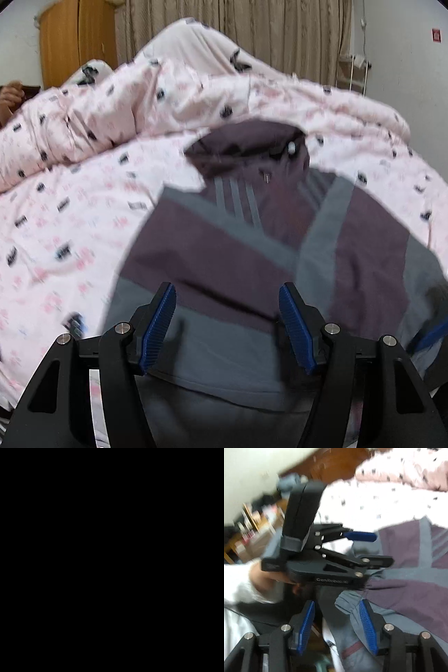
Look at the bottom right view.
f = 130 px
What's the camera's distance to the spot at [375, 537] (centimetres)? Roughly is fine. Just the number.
22

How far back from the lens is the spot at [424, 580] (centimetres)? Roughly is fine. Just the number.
15

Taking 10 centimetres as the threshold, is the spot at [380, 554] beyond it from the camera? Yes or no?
Yes.

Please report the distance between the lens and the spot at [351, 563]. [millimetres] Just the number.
144

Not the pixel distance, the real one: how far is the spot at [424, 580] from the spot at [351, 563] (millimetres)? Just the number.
113

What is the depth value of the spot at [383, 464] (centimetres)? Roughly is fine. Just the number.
60

